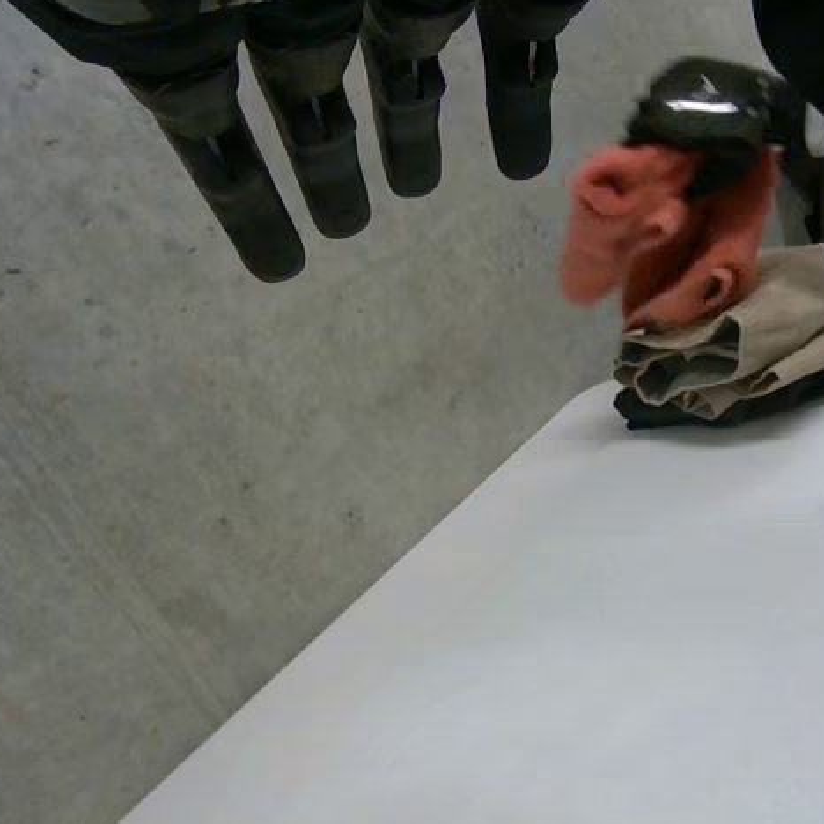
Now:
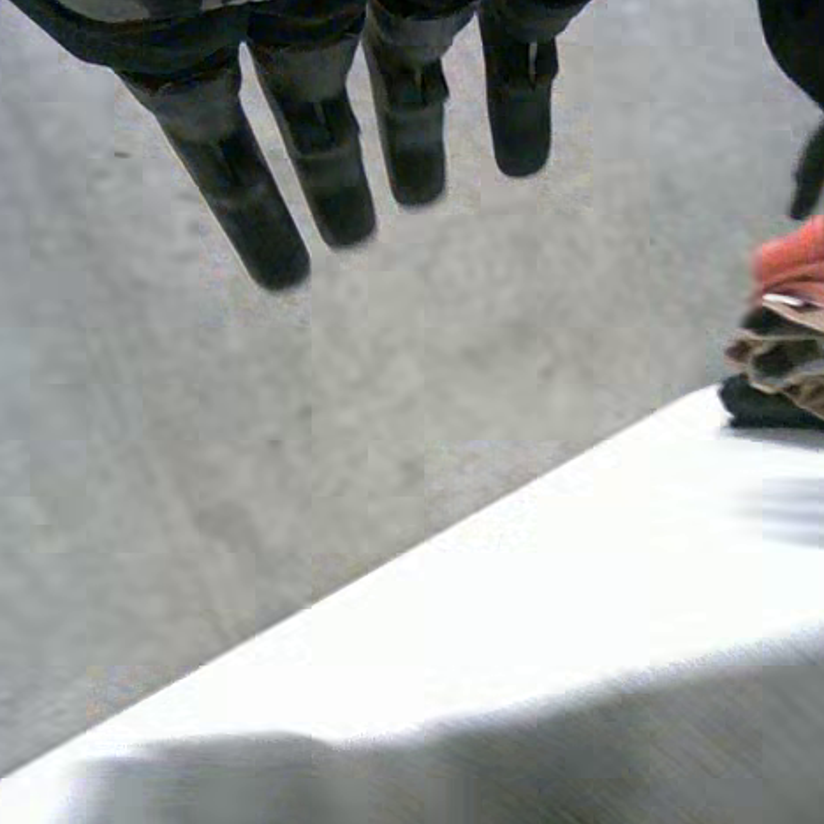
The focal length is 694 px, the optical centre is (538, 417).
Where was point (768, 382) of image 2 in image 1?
[655, 398]
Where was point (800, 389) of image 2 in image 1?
[682, 398]
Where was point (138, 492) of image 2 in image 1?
[101, 600]
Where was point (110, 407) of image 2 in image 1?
[56, 525]
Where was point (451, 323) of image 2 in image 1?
[361, 375]
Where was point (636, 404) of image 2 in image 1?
[533, 415]
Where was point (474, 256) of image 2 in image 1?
[370, 308]
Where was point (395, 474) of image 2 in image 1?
[338, 526]
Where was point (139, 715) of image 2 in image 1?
[154, 811]
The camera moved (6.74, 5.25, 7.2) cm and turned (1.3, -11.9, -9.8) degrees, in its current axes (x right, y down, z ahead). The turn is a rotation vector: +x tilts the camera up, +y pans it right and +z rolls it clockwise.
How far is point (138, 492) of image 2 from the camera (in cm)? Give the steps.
In image 1: (101, 600)
Lens distortion: small
Corrected for the turn = (101, 600) rotated by (-1.3, 11.9, 9.8) degrees = (257, 539)
Disparity in x = 257 - 138 = 119 px
Pixels from centre = 257 - 538 = -281 px
Depth = (focal length * move right - pixels from centre * move ahead) / disparity = (694 * 6.74 - (-281) * 7.2) / 119 = (4677.56 - (-2023.2)) / 119 = 6700.76 / 119 = 56.3 cm
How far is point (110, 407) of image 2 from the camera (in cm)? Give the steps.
In image 1: (56, 525)
Lens distortion: small
Corrected for the turn = (56, 525) rotated by (-1.3, 11.9, 9.8) degrees = (233, 465)
Disparity in x = 233 - 110 = 123 px
Pixels from centre = 233 - 538 = -305 px
Depth = (focal length * move right - pixels from centre * move ahead) / disparity = (694 * 6.74 - (-305) * 7.2) / 123 = (4677.56 - (-2196)) / 123 = 6873.56 / 123 = 55.9 cm
